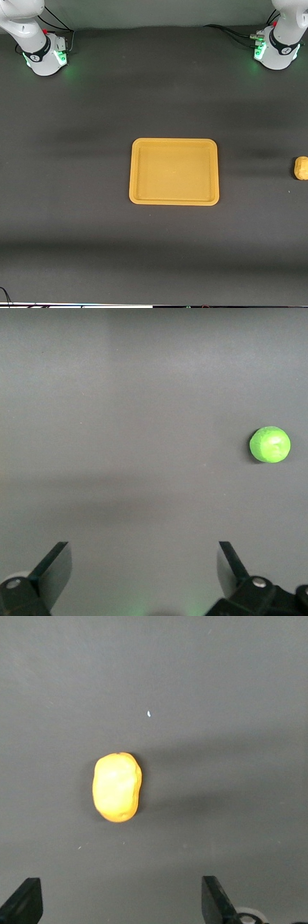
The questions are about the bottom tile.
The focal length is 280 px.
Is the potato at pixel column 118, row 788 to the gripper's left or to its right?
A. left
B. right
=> A
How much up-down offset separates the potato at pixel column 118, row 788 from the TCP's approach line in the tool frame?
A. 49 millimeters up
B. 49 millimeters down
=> A
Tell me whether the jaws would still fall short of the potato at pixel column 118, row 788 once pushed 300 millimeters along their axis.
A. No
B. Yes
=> A
